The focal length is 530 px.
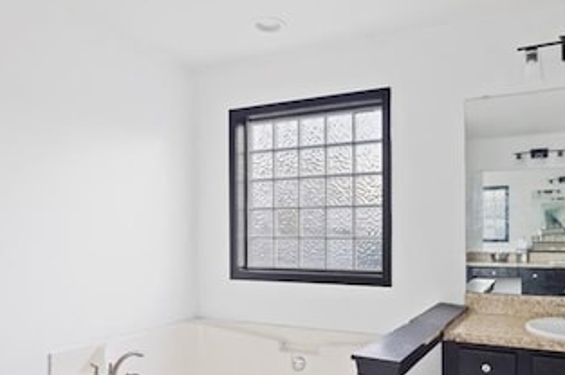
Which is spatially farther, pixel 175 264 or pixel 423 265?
pixel 175 264

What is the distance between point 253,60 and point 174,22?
652 millimetres

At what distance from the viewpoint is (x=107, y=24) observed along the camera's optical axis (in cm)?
304

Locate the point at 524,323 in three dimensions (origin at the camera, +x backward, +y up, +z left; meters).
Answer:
(-2.34, -0.65, -1.16)

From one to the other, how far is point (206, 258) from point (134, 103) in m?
1.09

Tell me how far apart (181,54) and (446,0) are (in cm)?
169

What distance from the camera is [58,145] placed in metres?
2.83

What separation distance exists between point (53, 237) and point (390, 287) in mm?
1776

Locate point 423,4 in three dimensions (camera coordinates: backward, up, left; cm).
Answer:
(-259, 89, -70)

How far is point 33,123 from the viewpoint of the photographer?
2739mm

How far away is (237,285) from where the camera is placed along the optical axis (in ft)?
11.5

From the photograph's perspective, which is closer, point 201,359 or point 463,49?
point 463,49

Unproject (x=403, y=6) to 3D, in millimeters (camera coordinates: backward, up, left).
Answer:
(-2628, 888, -608)

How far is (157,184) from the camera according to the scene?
3410 millimetres

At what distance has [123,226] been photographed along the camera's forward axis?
124 inches

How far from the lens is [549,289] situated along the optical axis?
2473mm

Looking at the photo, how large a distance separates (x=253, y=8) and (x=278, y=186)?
1181 mm

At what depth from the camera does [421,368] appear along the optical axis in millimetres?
1851

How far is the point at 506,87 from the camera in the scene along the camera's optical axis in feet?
8.65

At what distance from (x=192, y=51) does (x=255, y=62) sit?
15.3 inches

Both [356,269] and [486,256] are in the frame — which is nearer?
[486,256]
